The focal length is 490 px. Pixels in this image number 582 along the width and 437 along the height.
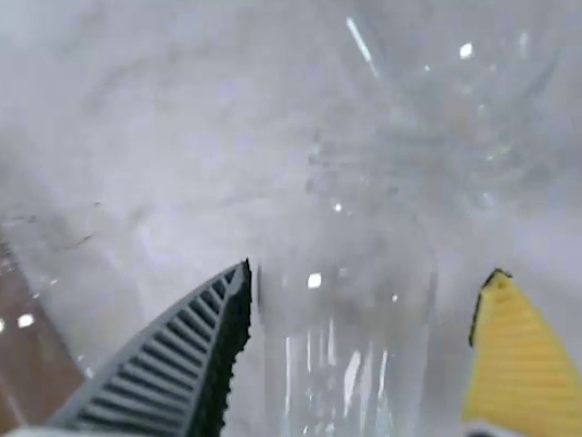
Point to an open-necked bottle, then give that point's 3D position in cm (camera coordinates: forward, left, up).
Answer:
(1, 312), at (16.0, 9.4, -3.1)

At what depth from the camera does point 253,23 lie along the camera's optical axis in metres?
0.13

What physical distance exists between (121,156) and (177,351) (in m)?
0.08

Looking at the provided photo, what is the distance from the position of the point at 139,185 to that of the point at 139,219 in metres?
0.01

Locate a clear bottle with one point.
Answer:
(348,377)

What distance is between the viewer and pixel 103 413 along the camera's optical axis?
0.08m

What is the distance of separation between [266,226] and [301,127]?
34 mm

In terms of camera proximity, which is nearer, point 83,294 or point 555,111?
point 555,111

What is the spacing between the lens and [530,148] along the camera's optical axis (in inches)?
4.93

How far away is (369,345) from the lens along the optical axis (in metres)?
0.16

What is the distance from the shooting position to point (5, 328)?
0.16m

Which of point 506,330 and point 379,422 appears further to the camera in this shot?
point 379,422

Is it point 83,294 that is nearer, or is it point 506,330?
point 506,330

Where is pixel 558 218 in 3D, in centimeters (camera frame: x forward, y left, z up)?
(13.0, -7.1, 0.0)

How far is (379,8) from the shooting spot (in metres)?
0.12

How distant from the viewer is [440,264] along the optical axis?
0.469 ft

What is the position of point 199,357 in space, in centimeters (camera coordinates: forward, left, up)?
(9.8, 1.8, -2.8)

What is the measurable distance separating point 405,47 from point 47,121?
117 millimetres

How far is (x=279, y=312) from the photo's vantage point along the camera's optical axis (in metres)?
0.16
